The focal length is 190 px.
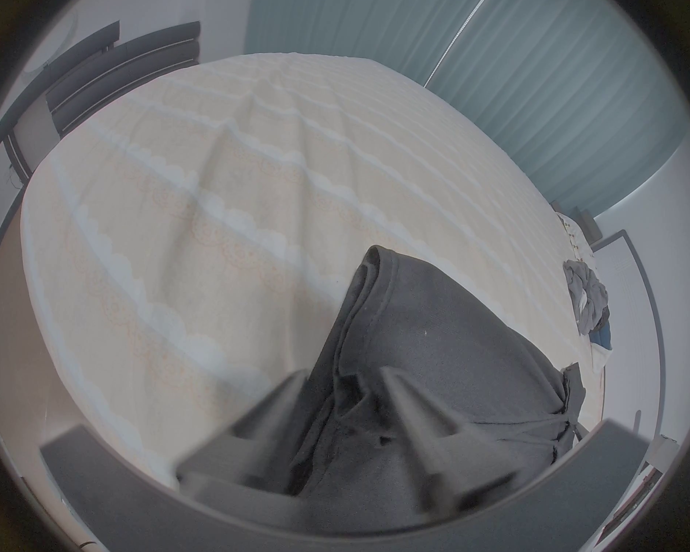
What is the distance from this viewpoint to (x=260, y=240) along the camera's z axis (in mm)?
117

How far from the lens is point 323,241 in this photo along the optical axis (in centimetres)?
13.3

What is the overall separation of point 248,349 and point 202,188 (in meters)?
0.119

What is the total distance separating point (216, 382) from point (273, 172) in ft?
0.502

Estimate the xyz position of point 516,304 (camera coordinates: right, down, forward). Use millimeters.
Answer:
(223, 37, 195)

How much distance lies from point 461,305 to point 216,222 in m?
0.229

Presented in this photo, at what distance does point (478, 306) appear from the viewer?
0.614ft

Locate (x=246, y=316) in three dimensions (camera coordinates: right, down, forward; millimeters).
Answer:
(-55, 22, 98)

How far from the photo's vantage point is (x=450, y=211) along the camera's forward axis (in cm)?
20.8

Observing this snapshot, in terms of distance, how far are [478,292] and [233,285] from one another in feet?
0.708

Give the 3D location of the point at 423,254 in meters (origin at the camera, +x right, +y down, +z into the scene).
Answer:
(0.070, -0.019, 0.163)

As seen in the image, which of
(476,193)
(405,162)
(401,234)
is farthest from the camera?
(476,193)

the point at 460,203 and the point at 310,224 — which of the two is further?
the point at 460,203

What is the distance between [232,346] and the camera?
0.089 meters

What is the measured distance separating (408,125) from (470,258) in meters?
0.273

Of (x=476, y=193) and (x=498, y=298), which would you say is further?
(x=476, y=193)

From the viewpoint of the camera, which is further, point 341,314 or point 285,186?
point 285,186

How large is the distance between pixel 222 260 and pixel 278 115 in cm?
19.1

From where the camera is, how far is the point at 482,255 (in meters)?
0.199

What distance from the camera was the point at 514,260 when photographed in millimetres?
234

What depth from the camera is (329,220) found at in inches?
5.55

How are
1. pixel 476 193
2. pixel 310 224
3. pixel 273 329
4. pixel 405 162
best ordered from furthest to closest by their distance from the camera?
pixel 476 193, pixel 405 162, pixel 310 224, pixel 273 329

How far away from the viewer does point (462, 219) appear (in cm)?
21.2
